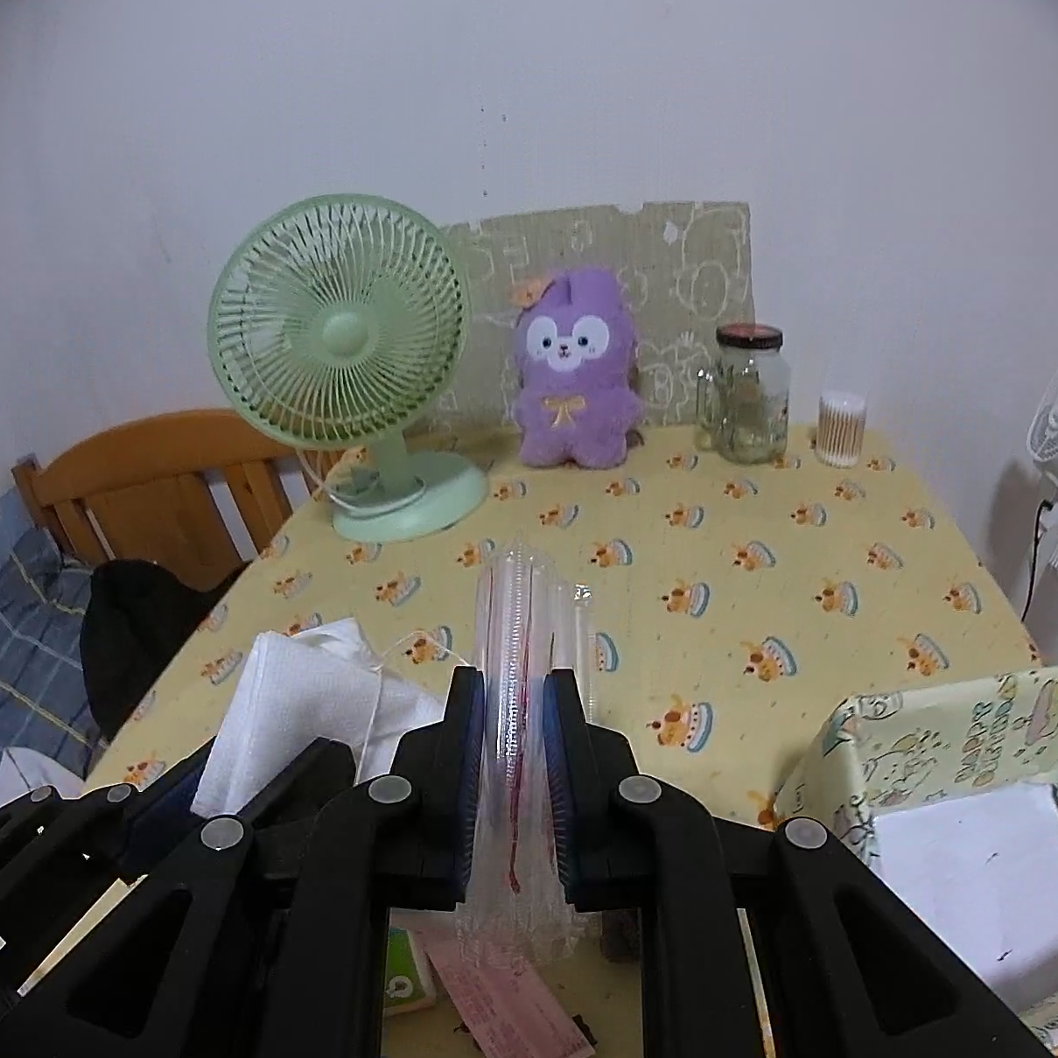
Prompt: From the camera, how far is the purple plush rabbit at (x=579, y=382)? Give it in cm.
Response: Its depth is about 54.4 cm.

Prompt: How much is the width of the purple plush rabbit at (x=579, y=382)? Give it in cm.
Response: Best guess: 12.7 cm.

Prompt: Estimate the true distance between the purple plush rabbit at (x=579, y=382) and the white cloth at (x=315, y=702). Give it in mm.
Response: 488 mm

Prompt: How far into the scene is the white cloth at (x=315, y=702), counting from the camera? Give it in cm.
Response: About 12.3 cm from the camera.

